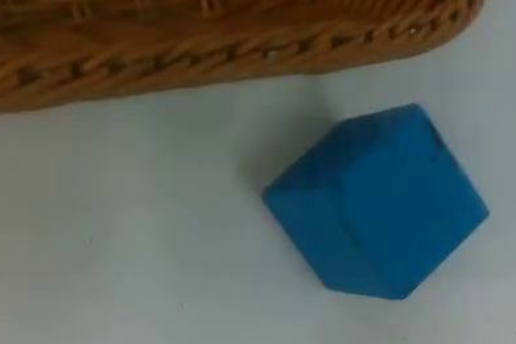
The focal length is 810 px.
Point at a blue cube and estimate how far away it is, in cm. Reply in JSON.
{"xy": [378, 202], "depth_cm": 26.8}
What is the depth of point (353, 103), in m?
0.324
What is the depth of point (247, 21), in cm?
26.5
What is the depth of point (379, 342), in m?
0.326
